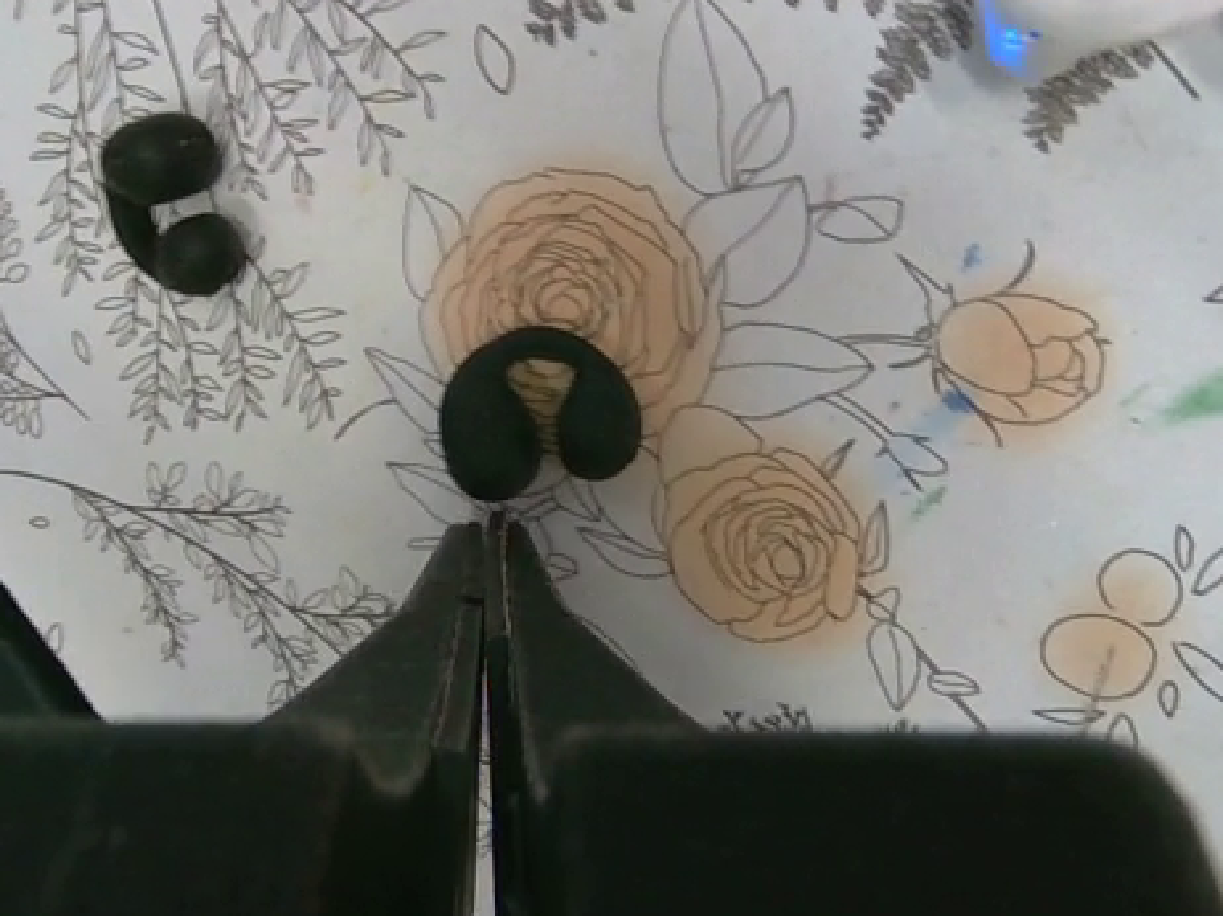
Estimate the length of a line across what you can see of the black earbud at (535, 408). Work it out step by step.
Physical size ≈ 2.6 cm
Edge pixels: (441, 429), (630, 389)
Size in the image = √((630 - 441)² + (429 - 389)²) = 193 px
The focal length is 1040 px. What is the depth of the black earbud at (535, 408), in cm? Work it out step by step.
Depth = focal length · physical size / size in the image = 1040 · 2.6 / 193 = 14.0 cm
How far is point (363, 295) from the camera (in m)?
0.15
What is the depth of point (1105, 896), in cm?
3.1
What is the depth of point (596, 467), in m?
0.14
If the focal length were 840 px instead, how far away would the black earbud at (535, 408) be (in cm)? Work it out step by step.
Depth = focal length · physical size / size in the image = 840 · 2.6 / 193 = 11.3 cm
